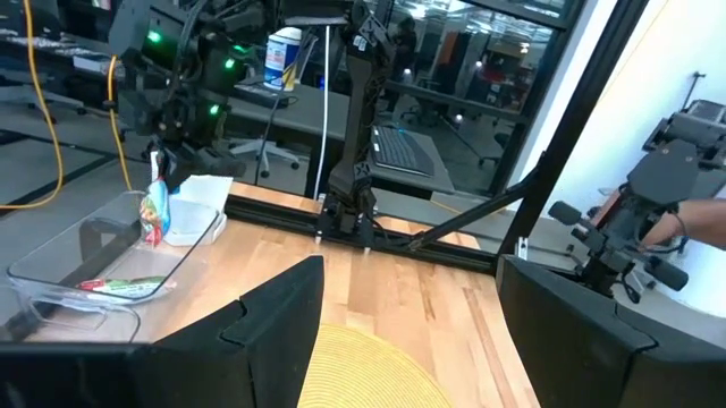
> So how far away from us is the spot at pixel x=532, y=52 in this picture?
About 3.52 m.
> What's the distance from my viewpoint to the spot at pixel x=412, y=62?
About 3.64 m.
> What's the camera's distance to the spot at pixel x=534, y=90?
About 3.60 m.
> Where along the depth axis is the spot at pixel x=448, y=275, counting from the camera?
About 0.81 m.
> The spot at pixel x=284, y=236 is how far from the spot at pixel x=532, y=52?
About 3.61 m.
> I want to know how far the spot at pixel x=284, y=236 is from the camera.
About 0.79 m.
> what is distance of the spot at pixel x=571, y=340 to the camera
About 0.07 m.
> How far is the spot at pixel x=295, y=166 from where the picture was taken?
About 3.55 m.
